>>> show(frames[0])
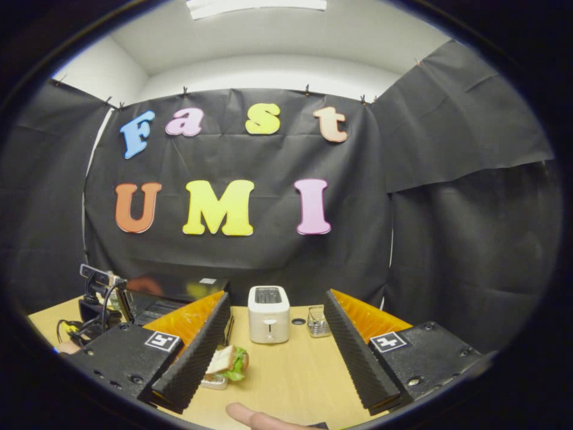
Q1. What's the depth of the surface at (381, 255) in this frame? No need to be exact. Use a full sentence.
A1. From where the picture was taken, the surface at (381, 255) is about 36 inches away.

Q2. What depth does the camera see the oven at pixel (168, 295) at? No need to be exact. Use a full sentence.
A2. The depth at the oven at pixel (168, 295) is 17 inches.

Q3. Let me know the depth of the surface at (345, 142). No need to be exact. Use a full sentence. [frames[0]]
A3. The image puts the surface at (345, 142) at a depth of 39 inches.

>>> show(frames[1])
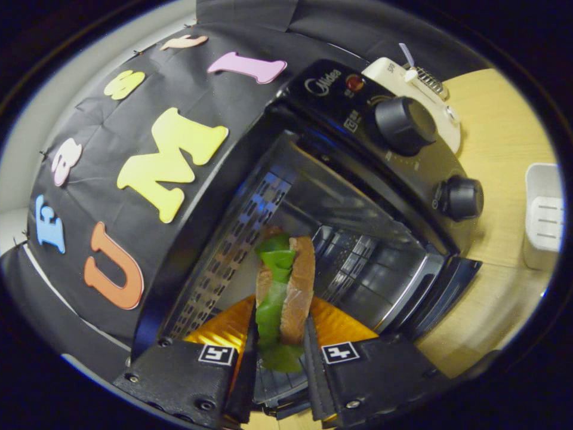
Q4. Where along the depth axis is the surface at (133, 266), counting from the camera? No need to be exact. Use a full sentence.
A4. Judging by eye, the surface at (133, 266) is 17 inches from the camera.

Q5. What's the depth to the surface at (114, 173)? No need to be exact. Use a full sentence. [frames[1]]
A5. The depth at the surface at (114, 173) is 18 inches.

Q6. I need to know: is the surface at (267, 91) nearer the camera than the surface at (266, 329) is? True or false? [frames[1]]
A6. false

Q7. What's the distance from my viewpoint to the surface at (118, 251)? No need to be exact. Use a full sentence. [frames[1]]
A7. The estimated depth of the surface at (118, 251) from the camera is 17 inches.

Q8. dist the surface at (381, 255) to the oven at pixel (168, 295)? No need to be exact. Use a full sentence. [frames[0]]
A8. A string stretched from the surface at (381, 255) to the oven at pixel (168, 295) would measure 39 inches.

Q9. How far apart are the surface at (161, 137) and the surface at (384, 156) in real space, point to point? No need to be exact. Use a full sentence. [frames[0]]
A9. A string stretched from the surface at (161, 137) to the surface at (384, 156) would measure 52 inches.

